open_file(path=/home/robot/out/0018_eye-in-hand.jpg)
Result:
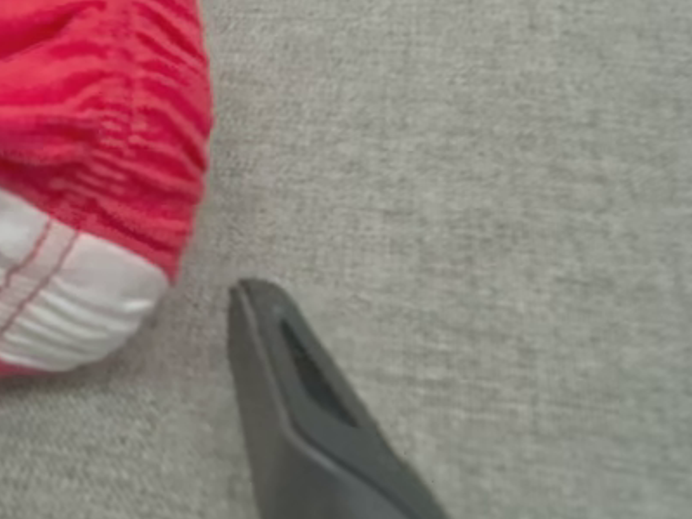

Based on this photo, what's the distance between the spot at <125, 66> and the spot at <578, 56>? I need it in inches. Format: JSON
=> {"answer_in": 3.8}
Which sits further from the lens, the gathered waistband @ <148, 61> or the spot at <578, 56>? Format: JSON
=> {"answer": "spot at <578, 56>"}
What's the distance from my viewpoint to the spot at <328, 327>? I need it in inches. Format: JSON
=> {"answer_in": 4.8}
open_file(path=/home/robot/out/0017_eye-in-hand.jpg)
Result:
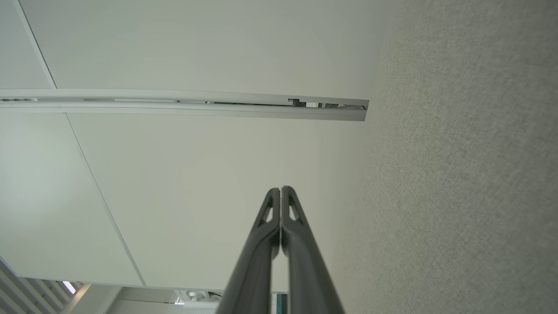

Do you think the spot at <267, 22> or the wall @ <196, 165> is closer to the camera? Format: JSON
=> {"answer": "spot at <267, 22>"}
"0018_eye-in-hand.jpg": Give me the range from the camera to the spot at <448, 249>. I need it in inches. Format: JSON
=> {"answer_in": 5.2}
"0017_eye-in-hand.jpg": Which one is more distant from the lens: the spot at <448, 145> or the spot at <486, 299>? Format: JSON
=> {"answer": "spot at <448, 145>"}
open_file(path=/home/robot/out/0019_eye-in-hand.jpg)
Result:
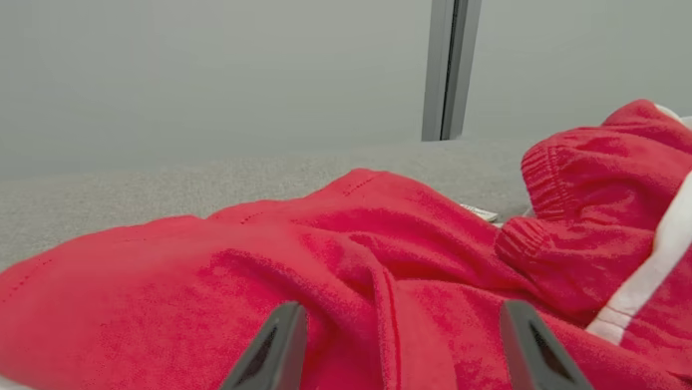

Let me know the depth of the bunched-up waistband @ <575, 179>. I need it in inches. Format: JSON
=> {"answer_in": 7.8}
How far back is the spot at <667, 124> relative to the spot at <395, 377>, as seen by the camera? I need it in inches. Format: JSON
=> {"answer_in": 3.7}
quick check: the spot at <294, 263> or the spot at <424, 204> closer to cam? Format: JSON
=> {"answer": "spot at <294, 263>"}
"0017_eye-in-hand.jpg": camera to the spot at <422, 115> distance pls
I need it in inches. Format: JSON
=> {"answer_in": 8.8}
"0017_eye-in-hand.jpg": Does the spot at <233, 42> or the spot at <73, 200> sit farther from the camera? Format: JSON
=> {"answer": "spot at <73, 200>"}
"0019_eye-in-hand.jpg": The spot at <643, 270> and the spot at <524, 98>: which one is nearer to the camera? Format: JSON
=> {"answer": "spot at <643, 270>"}
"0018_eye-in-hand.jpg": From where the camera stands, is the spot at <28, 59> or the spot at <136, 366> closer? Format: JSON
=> {"answer": "spot at <28, 59>"}
